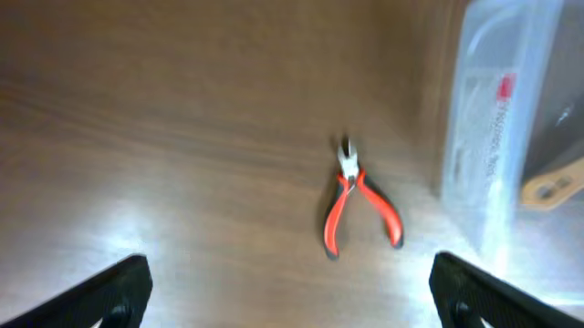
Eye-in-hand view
Q1. Looking at the image, are the gripper's fingertips to the left or to the right of the wooden handle at pixel (552, 187)?
A1. Left.

Q2. Looking at this shot, is the red-handled pliers at pixel (351, 176) on the left side of the fingertips?
A2. No.

